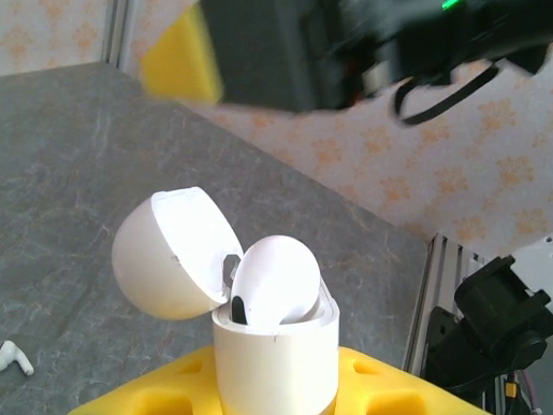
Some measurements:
Operator: What's the difference between how far the spot at (190, 129) is and how far the spot at (90, 297) is from the camera, in mm? Number only.
Robot: 336
Operator: Judging by depth only, is the spot at (100, 390) nearer to the viewer than the spot at (295, 327)? Yes or no?
Robot: No
Operator: Depth to the spot at (171, 414), please. I need it in mm. Number only.
Robot: 69
